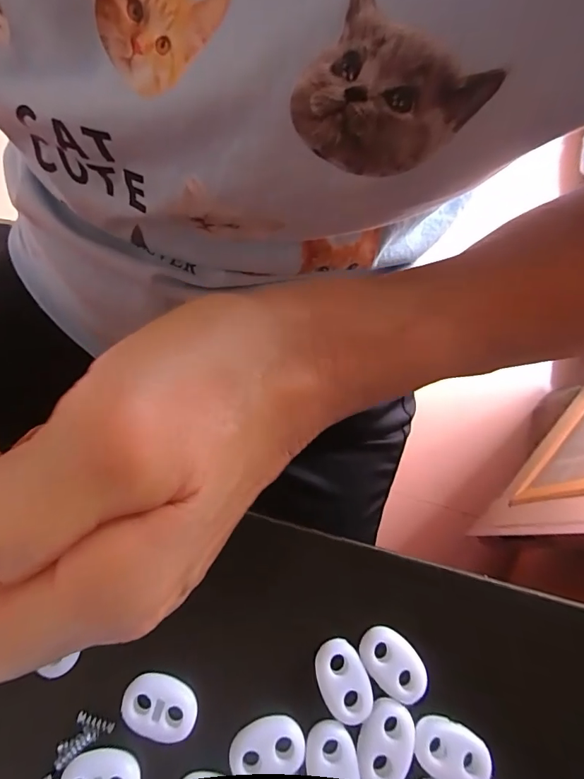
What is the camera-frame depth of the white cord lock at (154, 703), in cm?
13.2
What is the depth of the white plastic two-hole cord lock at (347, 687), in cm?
13.6
